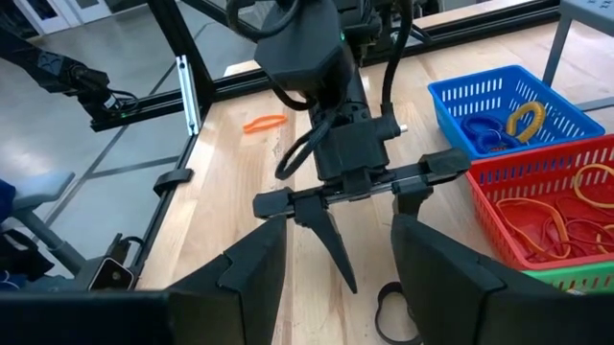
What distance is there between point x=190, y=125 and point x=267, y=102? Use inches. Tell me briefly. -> Somewhere around 5.9 inches.
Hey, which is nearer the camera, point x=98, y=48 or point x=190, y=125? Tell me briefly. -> It's point x=190, y=125.
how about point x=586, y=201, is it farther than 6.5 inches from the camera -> Yes
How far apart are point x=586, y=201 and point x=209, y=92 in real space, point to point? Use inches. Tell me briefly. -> Around 24.0 inches.
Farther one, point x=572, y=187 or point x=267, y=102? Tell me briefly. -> The farther one is point x=267, y=102.
